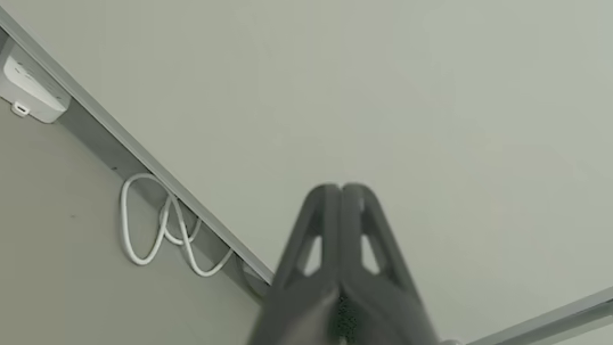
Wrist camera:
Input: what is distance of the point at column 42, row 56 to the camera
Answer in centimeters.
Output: 71.2 centimeters.
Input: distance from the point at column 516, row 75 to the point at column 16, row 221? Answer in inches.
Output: 23.9 inches.
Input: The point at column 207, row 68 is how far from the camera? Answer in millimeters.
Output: 693 millimeters.
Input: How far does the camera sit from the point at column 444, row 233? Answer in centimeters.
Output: 78.4 centimeters.
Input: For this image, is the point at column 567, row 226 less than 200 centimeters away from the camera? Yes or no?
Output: Yes.
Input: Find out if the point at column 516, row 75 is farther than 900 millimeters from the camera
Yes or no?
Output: No.
